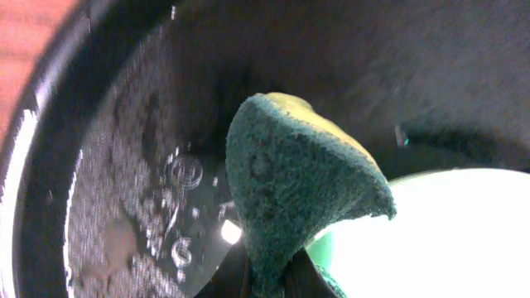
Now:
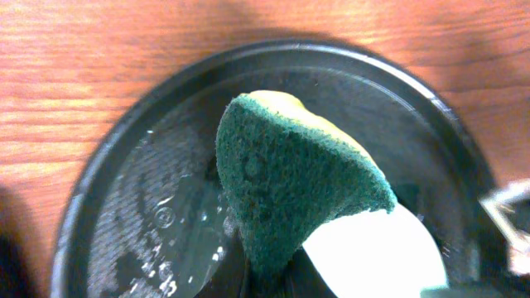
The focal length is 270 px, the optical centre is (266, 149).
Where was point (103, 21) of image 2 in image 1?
out of view
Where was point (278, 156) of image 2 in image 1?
moved
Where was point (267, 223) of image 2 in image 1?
moved
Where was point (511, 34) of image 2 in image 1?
out of view
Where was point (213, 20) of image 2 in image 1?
out of view
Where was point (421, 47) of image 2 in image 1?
out of view
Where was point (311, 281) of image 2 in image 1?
on the gripper
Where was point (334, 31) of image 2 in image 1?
out of view
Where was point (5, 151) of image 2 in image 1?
out of view
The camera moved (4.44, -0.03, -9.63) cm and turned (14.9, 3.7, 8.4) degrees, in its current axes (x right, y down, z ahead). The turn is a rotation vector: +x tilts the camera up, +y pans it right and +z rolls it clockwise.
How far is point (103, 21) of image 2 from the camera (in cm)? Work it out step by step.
In image 1: out of view, so can't triangulate
Depth ~ 21.1 cm
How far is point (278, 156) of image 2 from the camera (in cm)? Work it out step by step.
In image 1: it moved, so can't triangulate
Depth ~ 6.9 cm
